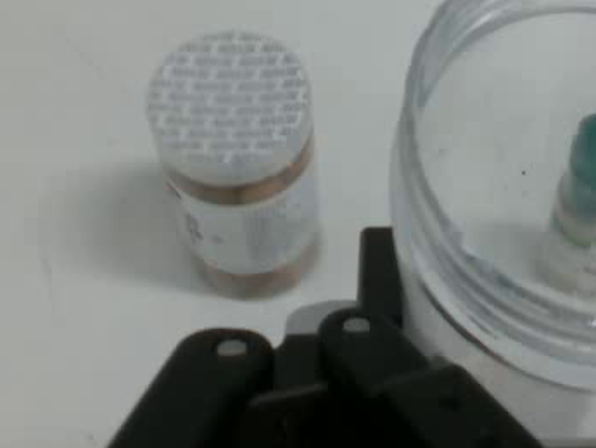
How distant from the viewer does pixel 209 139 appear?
39.4cm

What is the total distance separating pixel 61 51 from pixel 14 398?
19.0 centimetres

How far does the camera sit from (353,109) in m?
0.539

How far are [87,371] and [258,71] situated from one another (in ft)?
0.529

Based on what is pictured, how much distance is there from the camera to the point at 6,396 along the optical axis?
47.4cm

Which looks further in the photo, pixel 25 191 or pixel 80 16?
pixel 80 16

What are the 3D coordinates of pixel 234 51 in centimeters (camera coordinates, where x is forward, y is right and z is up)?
(41.3, -2.5, 6.8)

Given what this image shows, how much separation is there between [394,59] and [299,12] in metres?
0.061

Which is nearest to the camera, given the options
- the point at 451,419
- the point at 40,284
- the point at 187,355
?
the point at 451,419

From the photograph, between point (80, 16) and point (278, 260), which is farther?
point (80, 16)

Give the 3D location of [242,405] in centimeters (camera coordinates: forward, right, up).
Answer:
(13.6, -0.7, -2.3)

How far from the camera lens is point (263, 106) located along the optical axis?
40.1 centimetres

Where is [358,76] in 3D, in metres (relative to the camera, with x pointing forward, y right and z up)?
(0.549, 0.032, 0.078)

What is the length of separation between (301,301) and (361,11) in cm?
17.7

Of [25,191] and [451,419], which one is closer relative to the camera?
[451,419]

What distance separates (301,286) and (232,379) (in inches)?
14.01

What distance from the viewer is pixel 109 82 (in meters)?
0.553

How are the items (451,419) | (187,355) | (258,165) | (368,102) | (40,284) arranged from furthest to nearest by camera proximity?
1. (368,102)
2. (40,284)
3. (258,165)
4. (187,355)
5. (451,419)

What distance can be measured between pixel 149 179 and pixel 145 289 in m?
0.060

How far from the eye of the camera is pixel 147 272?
1.638 ft

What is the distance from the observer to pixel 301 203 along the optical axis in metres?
0.434

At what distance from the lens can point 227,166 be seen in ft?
1.281

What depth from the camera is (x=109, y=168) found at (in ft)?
1.730
